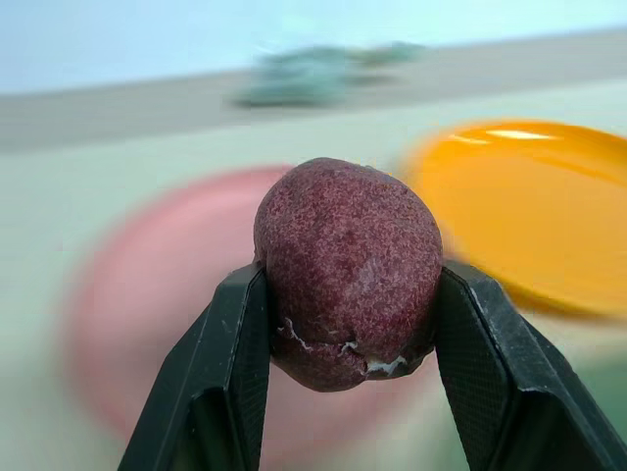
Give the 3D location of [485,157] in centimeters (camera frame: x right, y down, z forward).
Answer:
(13.7, -6.4, 30.5)

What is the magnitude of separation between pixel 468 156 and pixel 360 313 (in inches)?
10.49

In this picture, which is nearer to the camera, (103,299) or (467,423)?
(467,423)

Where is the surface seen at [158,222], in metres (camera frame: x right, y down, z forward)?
(-0.096, -0.010, 0.239)

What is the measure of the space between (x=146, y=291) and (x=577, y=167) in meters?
0.317

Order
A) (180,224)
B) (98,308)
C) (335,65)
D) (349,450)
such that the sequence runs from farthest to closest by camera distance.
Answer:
(335,65) → (180,224) → (98,308) → (349,450)

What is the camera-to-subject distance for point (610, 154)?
0.951 feet

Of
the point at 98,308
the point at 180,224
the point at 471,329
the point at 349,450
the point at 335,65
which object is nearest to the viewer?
the point at 471,329

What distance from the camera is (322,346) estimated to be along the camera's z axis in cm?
8.0

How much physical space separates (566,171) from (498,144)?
0.054 m

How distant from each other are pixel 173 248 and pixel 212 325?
17.8 centimetres

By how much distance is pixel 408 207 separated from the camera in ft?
0.304

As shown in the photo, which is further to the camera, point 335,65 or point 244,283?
point 335,65

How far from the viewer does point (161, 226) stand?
0.784 feet

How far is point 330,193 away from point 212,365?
0.149 feet

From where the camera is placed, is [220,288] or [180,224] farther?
[180,224]

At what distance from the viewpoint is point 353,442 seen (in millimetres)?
140

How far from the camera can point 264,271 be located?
91mm

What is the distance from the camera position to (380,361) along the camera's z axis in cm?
8.2

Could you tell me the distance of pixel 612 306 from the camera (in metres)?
0.187

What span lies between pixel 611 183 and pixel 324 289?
29.6 centimetres

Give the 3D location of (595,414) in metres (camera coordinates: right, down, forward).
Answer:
(0.043, 0.027, 0.057)

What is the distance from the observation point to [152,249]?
0.230m
